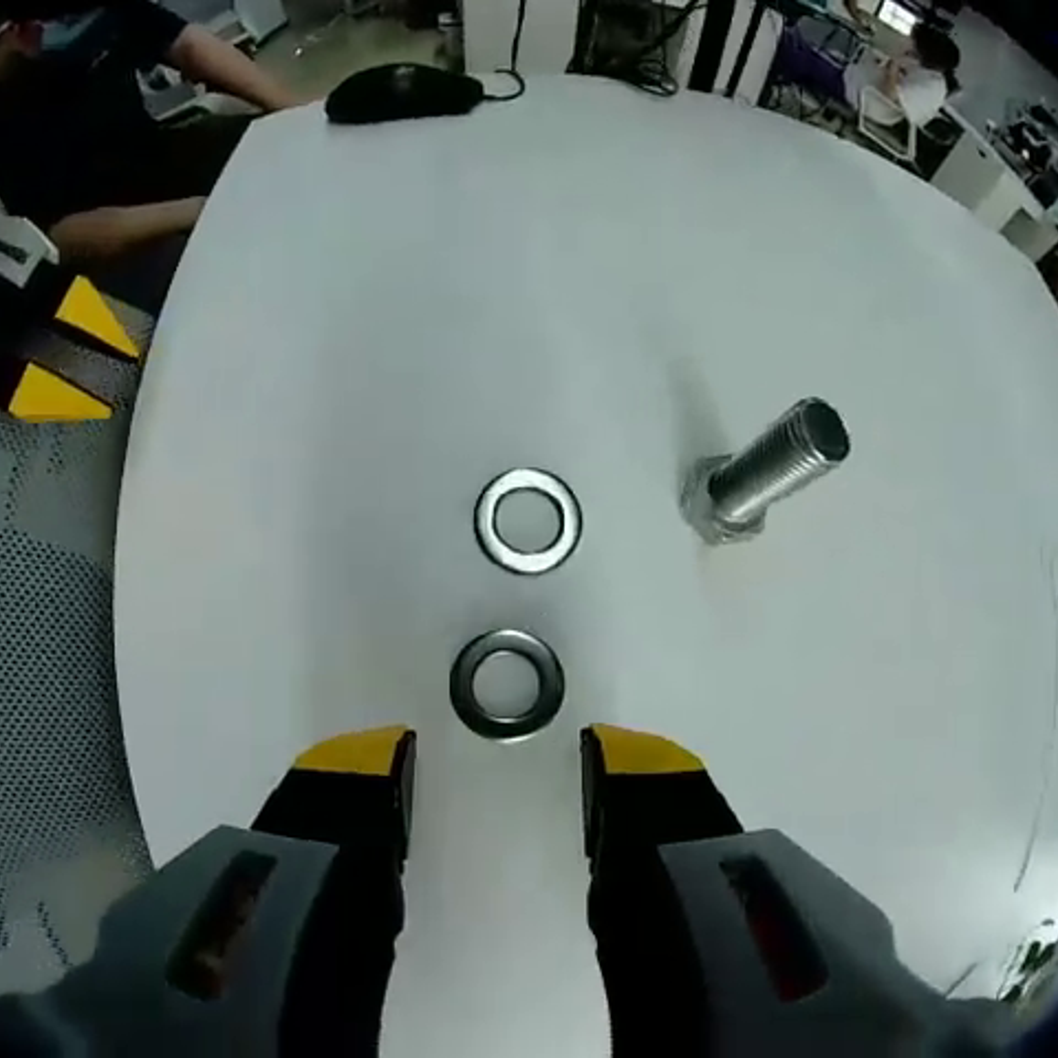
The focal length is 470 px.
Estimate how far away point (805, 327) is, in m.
0.172
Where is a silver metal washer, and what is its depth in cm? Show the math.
Position in the image: (530, 563)
Edges: (474, 521), (580, 521)
Size in the image = 580 - 474 = 106 px
Real size ~ 3.5 cm
Depth = focal length * real size / size in the image = 470 * 3.5 / 106 = 15.5 cm
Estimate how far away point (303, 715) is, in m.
0.141
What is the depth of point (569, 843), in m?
0.127
